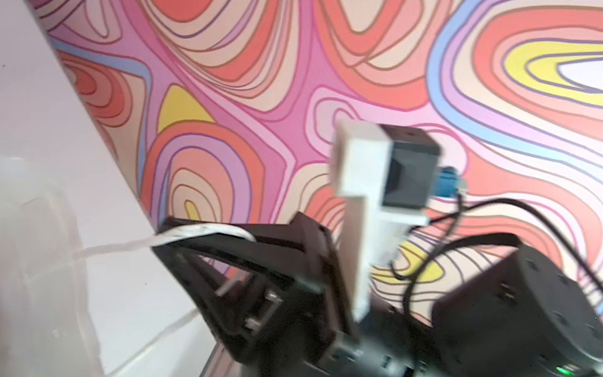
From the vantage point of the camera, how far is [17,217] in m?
0.24

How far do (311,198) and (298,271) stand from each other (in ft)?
1.62

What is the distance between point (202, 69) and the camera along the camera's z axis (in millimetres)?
665

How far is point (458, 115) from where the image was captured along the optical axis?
24.35 inches

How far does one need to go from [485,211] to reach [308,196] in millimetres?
279

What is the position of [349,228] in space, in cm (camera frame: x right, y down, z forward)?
(2.4, 1.9, 21.0)

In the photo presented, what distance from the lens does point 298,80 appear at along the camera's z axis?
64.2cm

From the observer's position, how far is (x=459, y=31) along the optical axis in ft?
1.92

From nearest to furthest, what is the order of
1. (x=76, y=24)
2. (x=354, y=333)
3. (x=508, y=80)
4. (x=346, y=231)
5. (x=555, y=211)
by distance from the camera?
(x=354, y=333) < (x=346, y=231) < (x=508, y=80) < (x=555, y=211) < (x=76, y=24)

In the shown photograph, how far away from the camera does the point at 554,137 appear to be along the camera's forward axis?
1.991 ft

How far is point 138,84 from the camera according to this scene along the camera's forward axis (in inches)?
27.31

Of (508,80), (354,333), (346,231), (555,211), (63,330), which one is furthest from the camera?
(555,211)

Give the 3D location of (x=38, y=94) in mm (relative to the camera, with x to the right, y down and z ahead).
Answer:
(-405, -134, 573)

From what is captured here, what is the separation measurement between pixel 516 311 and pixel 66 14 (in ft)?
2.60

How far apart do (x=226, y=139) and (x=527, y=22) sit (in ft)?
1.54

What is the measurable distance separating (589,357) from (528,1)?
50.6cm

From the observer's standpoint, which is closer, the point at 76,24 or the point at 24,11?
the point at 24,11

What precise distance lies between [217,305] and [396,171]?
11.7 centimetres

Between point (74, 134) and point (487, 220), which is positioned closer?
point (74, 134)

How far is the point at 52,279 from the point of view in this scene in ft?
0.79

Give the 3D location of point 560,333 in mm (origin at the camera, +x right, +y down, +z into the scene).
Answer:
(114, 60, 191)

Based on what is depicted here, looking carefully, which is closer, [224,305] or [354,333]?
[354,333]

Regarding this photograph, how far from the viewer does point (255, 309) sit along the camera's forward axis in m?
0.22
